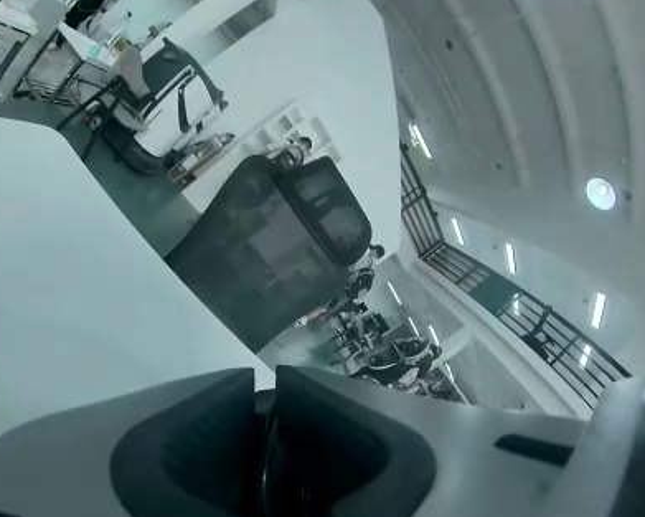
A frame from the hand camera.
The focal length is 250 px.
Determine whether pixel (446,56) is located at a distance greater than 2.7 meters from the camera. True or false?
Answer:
true
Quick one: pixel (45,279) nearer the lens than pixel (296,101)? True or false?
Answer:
true
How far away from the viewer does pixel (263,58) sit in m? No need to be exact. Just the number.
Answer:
2.7
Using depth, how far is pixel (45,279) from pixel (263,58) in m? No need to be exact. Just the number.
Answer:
3.7
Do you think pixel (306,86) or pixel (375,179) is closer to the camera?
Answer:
pixel (306,86)
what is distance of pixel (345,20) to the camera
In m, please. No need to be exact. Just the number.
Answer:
2.7
